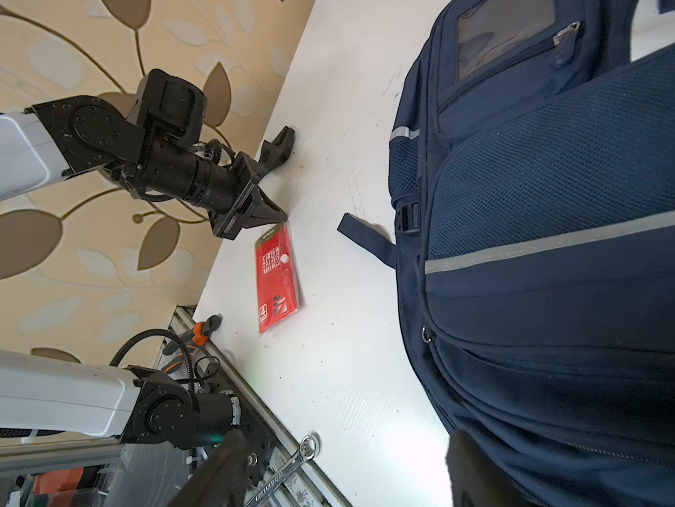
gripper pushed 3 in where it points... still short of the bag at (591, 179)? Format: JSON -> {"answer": true}
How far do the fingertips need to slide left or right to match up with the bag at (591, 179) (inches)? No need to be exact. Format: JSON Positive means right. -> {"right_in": 5}
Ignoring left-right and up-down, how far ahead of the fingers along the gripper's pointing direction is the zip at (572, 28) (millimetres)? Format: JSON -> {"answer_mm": 199}
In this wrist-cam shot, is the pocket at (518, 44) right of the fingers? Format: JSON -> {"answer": true}
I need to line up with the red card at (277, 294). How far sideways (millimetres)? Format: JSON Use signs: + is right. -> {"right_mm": -97}
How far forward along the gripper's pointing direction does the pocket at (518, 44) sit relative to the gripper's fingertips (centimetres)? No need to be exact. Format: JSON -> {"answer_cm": 23}
